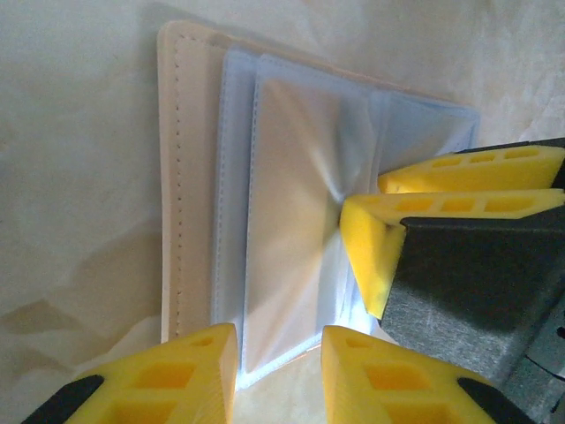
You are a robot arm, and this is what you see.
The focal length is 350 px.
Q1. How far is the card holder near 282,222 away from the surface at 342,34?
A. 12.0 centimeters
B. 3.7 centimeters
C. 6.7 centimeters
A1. C

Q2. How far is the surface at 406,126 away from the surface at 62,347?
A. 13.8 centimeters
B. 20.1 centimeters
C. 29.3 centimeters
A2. A

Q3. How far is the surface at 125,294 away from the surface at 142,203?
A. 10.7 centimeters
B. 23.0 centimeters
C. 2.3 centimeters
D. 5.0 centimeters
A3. C

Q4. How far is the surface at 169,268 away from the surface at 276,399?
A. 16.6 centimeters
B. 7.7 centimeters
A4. B

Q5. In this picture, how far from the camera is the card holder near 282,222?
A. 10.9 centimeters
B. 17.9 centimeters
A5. A

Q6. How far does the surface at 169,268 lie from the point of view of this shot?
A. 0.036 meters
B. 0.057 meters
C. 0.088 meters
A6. C

